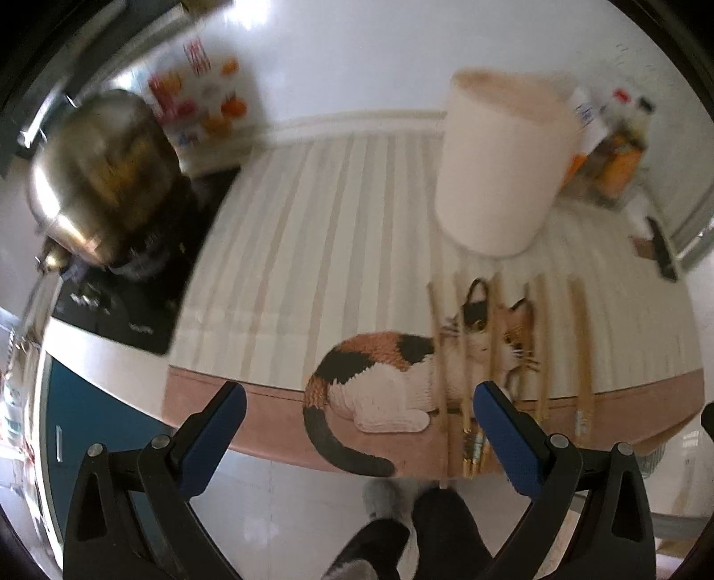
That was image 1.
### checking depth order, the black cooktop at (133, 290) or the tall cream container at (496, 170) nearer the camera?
The tall cream container

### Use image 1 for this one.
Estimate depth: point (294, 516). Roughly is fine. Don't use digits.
Thirty-two inches

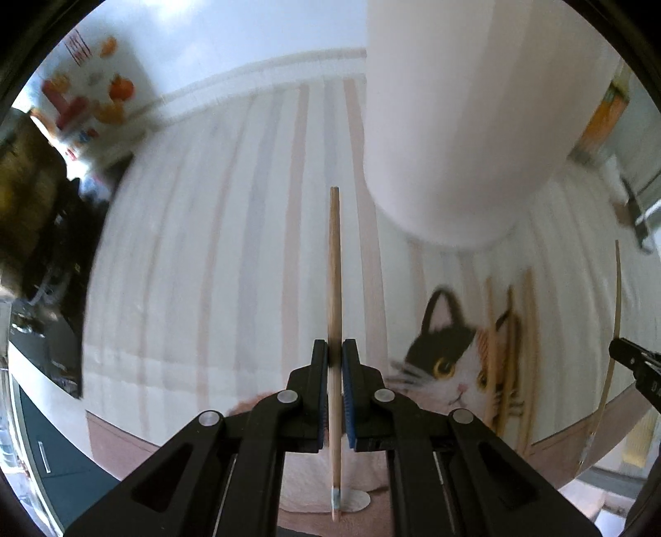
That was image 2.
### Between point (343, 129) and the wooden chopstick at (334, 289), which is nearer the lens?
The wooden chopstick at (334, 289)

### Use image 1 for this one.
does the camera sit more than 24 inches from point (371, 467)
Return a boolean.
False

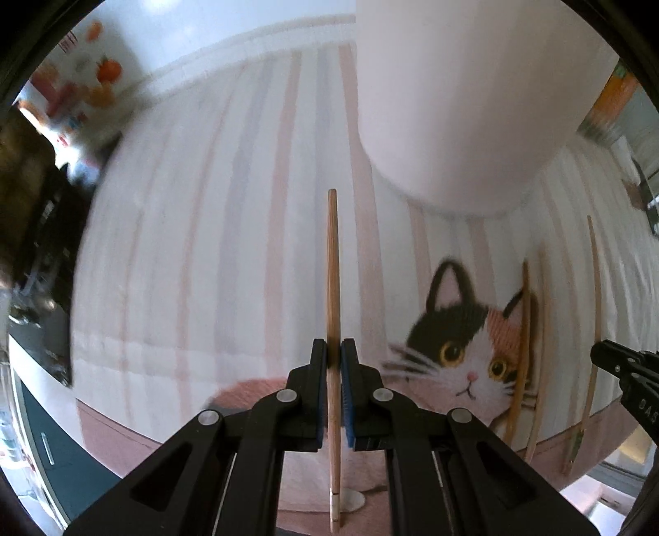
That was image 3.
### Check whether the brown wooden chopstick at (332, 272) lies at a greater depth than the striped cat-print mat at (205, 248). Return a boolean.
False

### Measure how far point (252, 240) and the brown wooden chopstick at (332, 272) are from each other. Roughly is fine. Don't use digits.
Three inches

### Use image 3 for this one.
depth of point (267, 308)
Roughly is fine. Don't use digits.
Six inches

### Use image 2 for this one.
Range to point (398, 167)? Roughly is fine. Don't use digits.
Six inches

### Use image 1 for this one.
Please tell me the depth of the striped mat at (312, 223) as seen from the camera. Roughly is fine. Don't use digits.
Fifteen inches

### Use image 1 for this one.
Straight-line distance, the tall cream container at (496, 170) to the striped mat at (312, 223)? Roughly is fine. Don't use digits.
Ten inches

